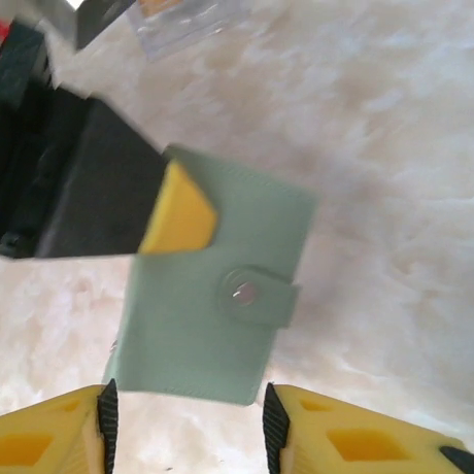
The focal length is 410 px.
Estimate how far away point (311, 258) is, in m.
0.253
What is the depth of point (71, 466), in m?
0.065
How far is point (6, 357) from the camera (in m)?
0.329
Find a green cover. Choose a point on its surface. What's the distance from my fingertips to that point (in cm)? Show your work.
Where the fingertips would meet: at (190, 404), depth: about 9.3 cm
Green cover: at (206, 309), depth: about 17.7 cm
Forward = object depth - fingertip depth = 17.7 - 9.3 = 8.4 cm
Right of the fingertips: about 0.8 cm
Down from the fingertips: about -1.0 cm
Straight-line distance = sqrt(forward^2 + right^2 + down^2) = sqrt(8.4^2 + 0.8^2 + (-1.0)^2) = 8.5 cm
